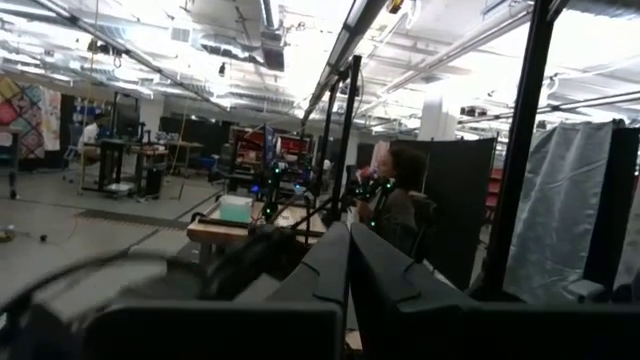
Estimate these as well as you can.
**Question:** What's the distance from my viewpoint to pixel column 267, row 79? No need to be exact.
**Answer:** That's 560 centimetres.

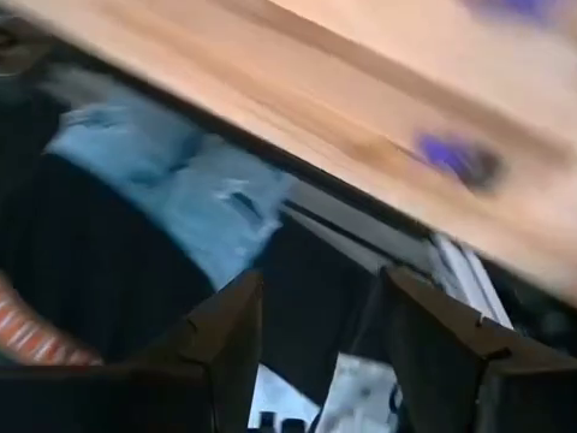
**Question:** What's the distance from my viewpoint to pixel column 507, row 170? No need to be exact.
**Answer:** That's 18 centimetres.

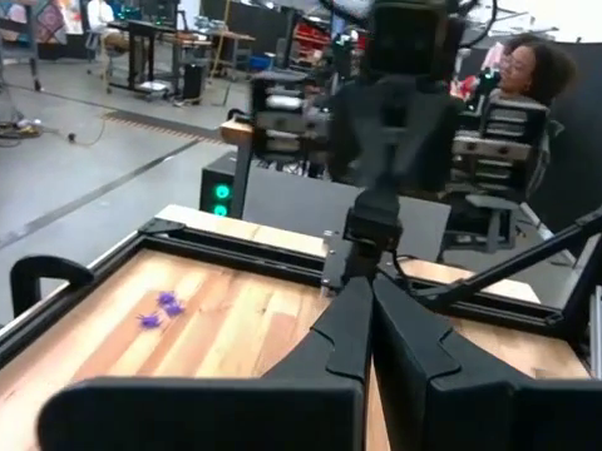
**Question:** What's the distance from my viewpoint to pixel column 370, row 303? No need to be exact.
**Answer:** That's 9 centimetres.

